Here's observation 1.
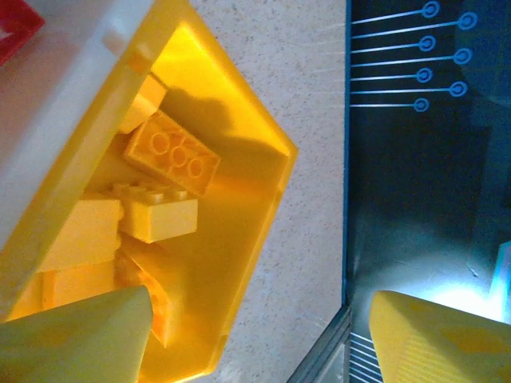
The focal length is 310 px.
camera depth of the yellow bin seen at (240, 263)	0.179 metres.
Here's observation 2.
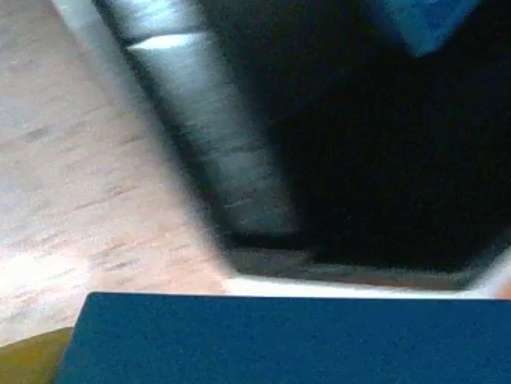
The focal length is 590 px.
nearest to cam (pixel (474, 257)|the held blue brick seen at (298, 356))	The held blue brick seen at (298, 356).
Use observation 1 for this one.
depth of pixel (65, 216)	0.093 metres.
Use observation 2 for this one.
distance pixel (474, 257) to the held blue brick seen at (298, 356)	0.075 metres.
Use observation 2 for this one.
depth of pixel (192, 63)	0.110 metres.
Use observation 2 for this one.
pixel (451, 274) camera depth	0.135 metres.
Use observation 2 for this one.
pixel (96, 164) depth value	0.157 metres.
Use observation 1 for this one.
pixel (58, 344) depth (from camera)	0.060 metres.
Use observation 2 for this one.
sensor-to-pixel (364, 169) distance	0.160 metres.
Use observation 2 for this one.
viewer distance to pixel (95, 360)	0.078 metres.
